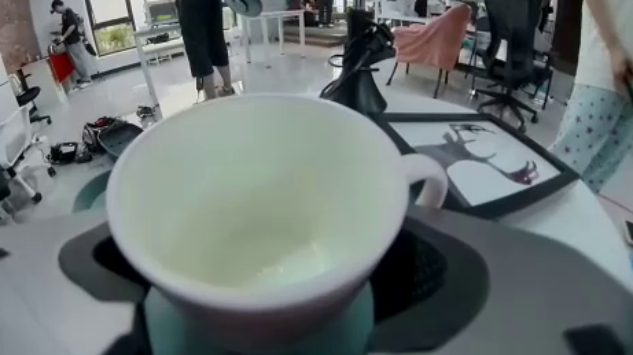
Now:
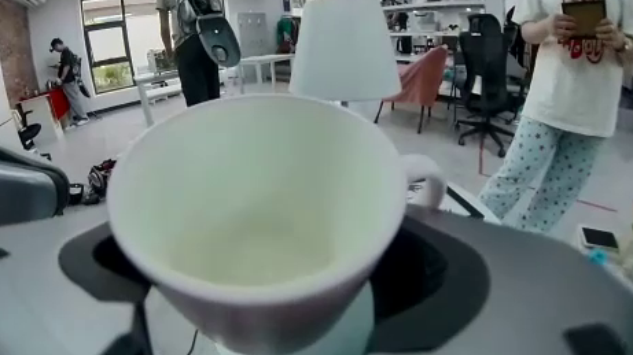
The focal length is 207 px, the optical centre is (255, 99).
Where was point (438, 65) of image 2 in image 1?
[461, 24]
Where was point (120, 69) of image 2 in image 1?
[123, 31]
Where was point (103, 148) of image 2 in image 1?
[104, 108]
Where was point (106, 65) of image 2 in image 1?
[108, 26]
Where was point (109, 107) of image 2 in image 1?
[112, 69]
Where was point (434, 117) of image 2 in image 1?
[450, 86]
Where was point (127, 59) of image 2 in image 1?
[129, 20]
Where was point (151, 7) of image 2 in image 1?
out of view
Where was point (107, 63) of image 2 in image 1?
[110, 25]
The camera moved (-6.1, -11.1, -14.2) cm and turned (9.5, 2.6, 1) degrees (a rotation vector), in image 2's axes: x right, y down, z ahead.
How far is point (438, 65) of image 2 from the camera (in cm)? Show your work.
In image 1: (461, 24)
Lens distortion: too large to triangulate
Depth by eye: about 158.1 cm
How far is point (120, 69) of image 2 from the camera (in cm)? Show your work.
In image 1: (123, 31)
Lens distortion: too large to triangulate
Depth by eye: about 424.2 cm
